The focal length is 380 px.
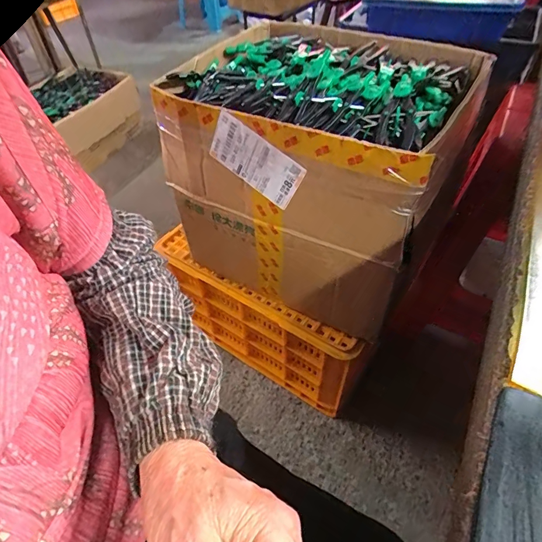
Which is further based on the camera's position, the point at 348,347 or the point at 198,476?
the point at 348,347

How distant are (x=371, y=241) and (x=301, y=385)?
0.460 meters

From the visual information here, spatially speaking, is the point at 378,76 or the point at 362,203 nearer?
the point at 362,203

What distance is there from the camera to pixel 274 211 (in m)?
0.528

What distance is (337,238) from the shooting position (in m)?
0.506

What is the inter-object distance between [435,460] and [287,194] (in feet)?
2.016

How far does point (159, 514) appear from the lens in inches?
7.15

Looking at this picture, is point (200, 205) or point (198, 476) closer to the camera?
point (198, 476)

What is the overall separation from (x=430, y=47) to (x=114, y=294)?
2.030 feet

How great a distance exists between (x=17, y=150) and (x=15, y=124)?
0.53 inches

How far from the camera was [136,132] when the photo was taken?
1.804 metres

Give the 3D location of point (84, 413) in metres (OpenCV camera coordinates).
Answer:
(-0.124, 0.095, 0.252)

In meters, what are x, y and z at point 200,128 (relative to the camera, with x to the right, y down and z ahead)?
(-0.096, -0.191, 0.507)

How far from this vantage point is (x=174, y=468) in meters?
0.196

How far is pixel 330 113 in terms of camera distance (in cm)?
48.9

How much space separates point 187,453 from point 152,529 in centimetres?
3.6

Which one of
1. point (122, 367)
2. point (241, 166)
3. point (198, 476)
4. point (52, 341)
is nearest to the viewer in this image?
point (198, 476)

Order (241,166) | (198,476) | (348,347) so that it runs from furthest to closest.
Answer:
(348,347) → (241,166) → (198,476)

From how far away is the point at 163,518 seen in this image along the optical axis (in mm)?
180

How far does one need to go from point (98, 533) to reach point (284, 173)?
0.399 meters

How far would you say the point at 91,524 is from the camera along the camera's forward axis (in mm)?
246

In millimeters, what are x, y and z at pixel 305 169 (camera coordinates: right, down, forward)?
(42, -124, 461)

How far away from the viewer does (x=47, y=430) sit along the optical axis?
0.666 ft
